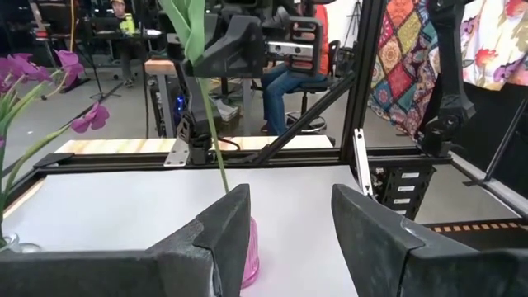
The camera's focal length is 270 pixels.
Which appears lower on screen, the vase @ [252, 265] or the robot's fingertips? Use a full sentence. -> The vase @ [252, 265] is lower in the image.
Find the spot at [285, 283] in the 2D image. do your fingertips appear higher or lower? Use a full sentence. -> The fingertips are higher in the 2D image.
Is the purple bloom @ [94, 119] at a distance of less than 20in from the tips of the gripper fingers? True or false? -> True.
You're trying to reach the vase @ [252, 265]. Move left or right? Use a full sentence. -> Horizontally, the vase @ [252, 265] is offset from the gripper to the left.
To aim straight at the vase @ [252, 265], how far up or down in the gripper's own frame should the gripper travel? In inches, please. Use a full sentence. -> Seen from the wrist camera, the vase @ [252, 265] sits off the gripper axis vertically, at 9.0in down.
